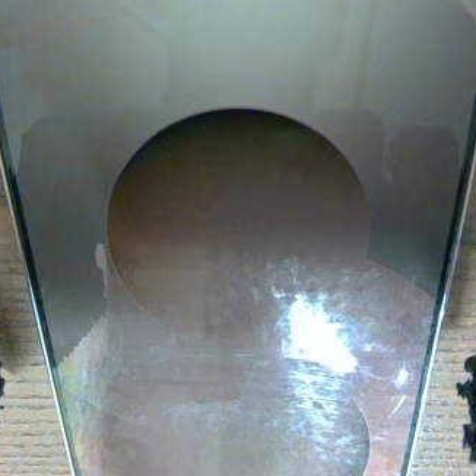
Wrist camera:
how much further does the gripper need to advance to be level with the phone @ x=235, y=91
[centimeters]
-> 1.1 centimeters.
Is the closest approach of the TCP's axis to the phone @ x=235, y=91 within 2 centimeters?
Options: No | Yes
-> No
